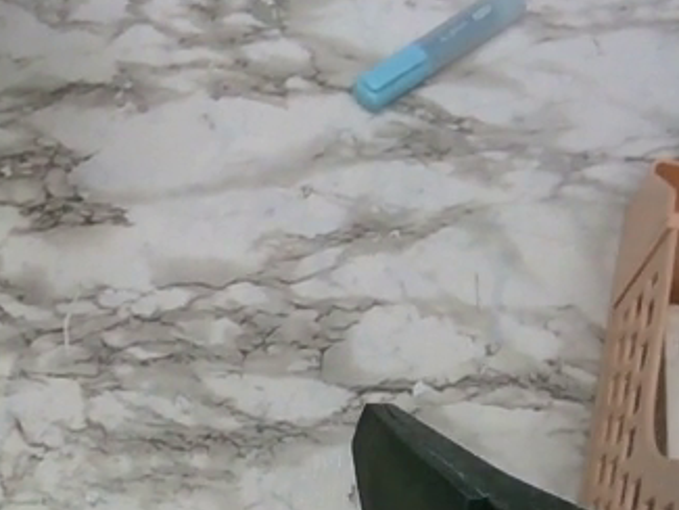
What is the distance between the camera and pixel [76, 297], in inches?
The camera is 19.8 inches from pixel [76, 297].
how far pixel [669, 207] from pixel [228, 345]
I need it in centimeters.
It's about 22.0 centimeters.
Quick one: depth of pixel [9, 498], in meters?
0.446 meters from the camera.
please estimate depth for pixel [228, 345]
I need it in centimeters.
Looks like 49.2 centimeters.
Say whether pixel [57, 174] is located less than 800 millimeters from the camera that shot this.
Yes
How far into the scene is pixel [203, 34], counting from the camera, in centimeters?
Roughly 59.4 centimeters.
